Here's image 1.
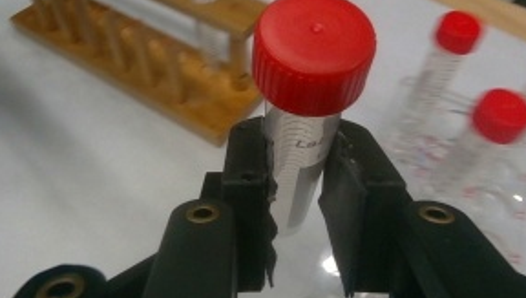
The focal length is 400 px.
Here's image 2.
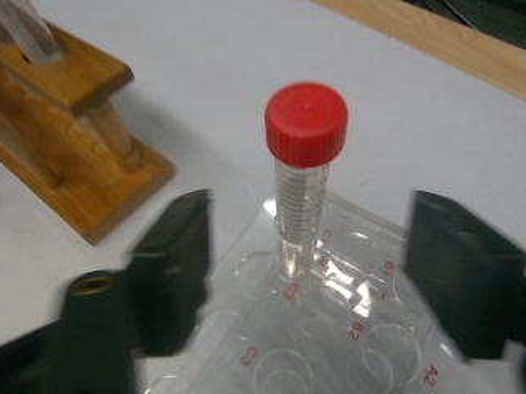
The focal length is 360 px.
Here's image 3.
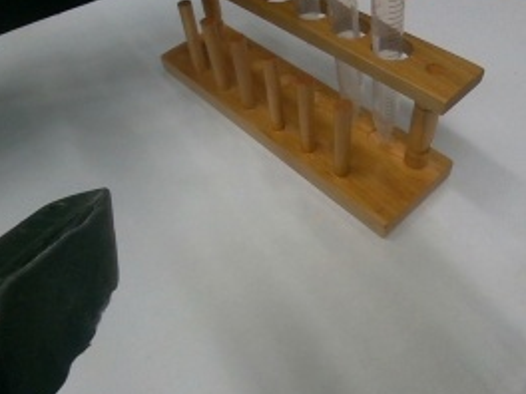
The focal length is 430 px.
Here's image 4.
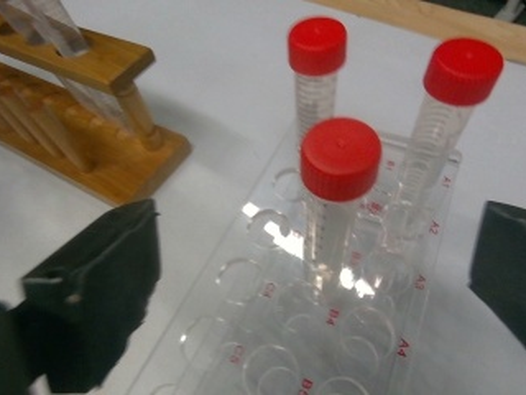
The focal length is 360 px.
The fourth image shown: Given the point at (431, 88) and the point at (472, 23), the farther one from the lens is the point at (472, 23).
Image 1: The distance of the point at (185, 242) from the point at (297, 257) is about 19.4 cm.
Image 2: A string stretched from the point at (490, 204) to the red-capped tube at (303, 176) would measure 17.4 cm.
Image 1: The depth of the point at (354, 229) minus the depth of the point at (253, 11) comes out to -17.7 cm.
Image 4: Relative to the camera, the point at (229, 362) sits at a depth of 11.8 cm.
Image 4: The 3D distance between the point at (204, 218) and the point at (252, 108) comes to 10.9 cm.
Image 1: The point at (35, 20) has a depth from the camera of 35.0 cm.
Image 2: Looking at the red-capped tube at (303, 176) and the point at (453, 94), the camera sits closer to the red-capped tube at (303, 176).
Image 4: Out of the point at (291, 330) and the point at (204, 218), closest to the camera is the point at (291, 330).
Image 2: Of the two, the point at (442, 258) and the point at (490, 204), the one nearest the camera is the point at (442, 258).
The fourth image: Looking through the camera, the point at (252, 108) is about 29.4 cm away.
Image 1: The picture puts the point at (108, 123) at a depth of 30.3 cm.
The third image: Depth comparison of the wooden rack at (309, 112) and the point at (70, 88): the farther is the point at (70, 88).
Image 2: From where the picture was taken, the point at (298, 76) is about 29.2 cm away.
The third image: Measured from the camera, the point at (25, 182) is 31.3 cm away.
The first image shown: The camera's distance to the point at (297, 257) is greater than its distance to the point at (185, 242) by 18.4 cm.
